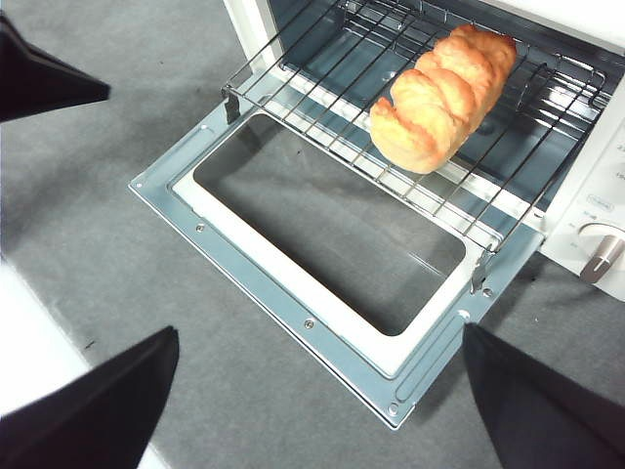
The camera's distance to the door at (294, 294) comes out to 32.5 cm.
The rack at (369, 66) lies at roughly 43.2 cm from the camera.
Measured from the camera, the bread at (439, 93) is 26.0 cm away.
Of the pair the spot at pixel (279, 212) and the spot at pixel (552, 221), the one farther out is the spot at pixel (279, 212).
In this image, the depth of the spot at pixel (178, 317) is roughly 36.8 cm.
